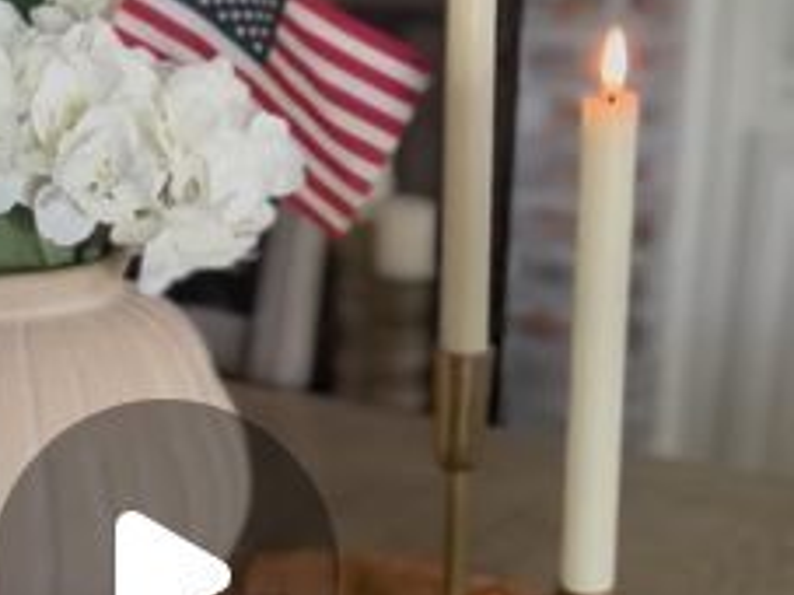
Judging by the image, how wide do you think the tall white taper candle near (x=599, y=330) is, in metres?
0.020 metres

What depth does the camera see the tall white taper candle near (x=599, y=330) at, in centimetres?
116.0 centimetres

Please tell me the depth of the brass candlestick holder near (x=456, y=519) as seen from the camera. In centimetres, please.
138.3 centimetres

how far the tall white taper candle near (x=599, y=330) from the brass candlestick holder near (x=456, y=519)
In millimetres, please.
237 millimetres

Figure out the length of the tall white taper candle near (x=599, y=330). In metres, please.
0.227 metres

